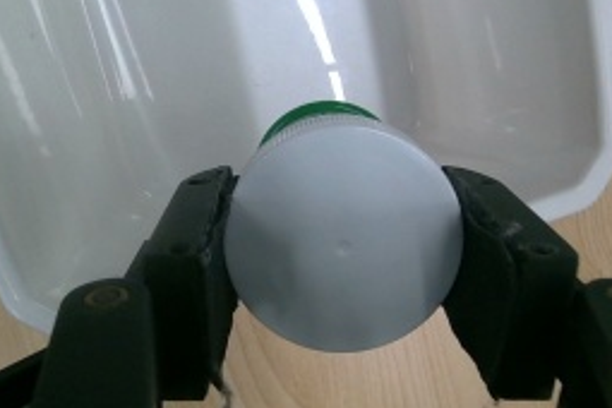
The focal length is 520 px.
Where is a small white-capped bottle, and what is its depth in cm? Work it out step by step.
Location: (339, 253)
Endpoints: (240, 174), (444, 297)
Size in the image = √((444 - 240)² + (297 - 174)²) = 238 px
Physical size ≈ 4.0 cm
Depth = focal length · physical size / size in the image = 520 · 4.0 / 238 = 8.7 cm
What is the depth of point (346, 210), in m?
0.09
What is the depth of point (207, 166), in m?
0.26
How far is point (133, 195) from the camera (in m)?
0.26
